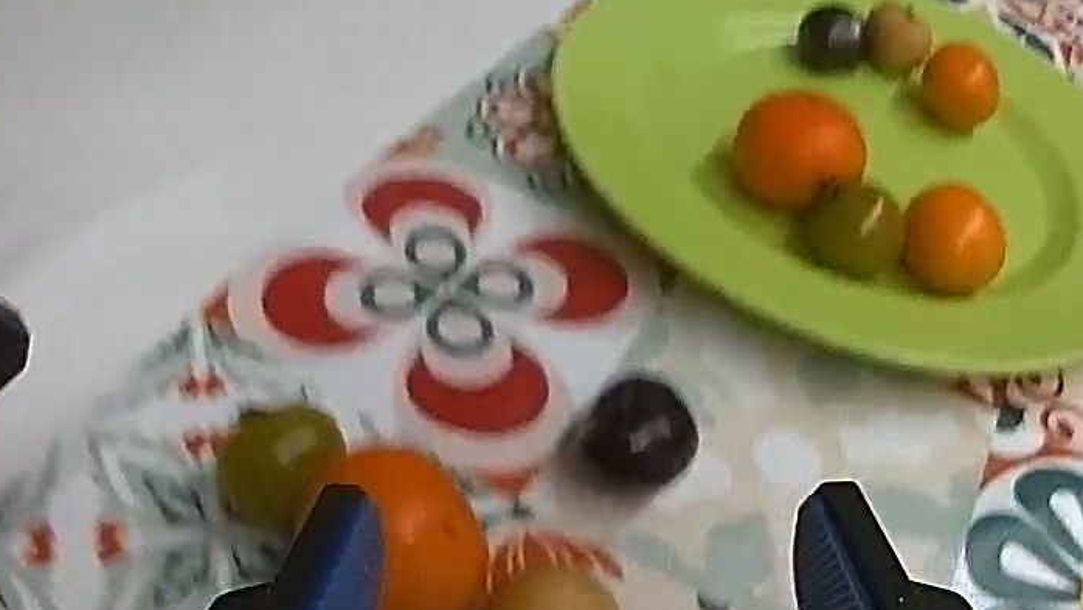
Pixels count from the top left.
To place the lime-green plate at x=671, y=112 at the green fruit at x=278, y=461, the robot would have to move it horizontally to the left in the image.
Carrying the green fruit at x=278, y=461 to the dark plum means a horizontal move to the right in the frame.
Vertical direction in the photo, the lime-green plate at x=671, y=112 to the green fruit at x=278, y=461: down.
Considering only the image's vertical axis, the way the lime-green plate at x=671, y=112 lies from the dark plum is up.
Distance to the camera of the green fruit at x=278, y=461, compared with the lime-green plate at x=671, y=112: closer.
